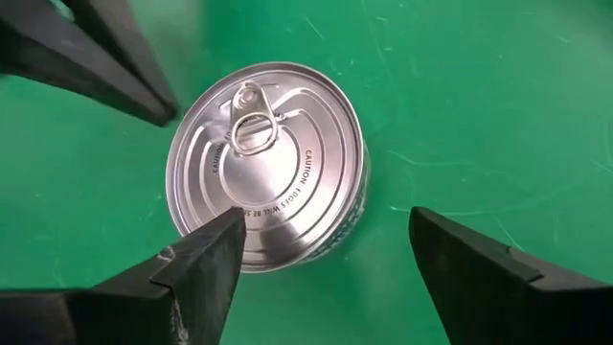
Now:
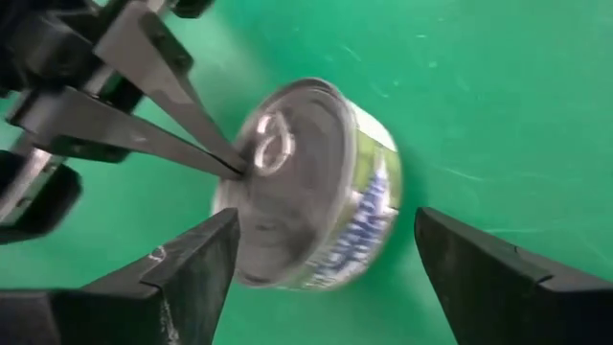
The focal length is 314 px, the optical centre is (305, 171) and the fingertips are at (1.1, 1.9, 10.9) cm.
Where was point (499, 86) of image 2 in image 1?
[447, 78]
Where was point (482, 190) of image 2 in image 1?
[420, 174]
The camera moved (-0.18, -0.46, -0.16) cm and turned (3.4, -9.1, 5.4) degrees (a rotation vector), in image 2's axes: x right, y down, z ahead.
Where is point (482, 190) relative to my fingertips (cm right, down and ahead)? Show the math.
In image 1: (420, 174)
Lens distortion: small
Without the rotation = (420, 174) rotated by (-3.4, 9.1, -5.4) degrees = (481, 179)
Parallax in y = 179 − 190 = -11 px
Pixels from centre = 179 − 171 = 8 px
Depth = (focal length × move down − pixels from centre × move ahead) ÷ parallax = (314 × (-0.46) − 8 × (-0.16)) ÷ (-11) = (-144.44 − (-1.28)) ÷ (-11) = -143.16 ÷ (-11) = 13.0 cm
Right of the camera = (x − centre x) × depth ÷ focal length = (482 − 305) × 13.0 ÷ 314 = 7.3 cm
Down from the camera = (y − centre y) × depth ÷ focal length = (190 − 171) × 13.0 ÷ 314 = 0.8 cm
Offset = (right, down, depth) − fingertips = (7.3, 0.8, 13.0) − (1.1, 1.9, 10.9) = (6.2, -1.1, 2.1) cm
Between the fingers? no
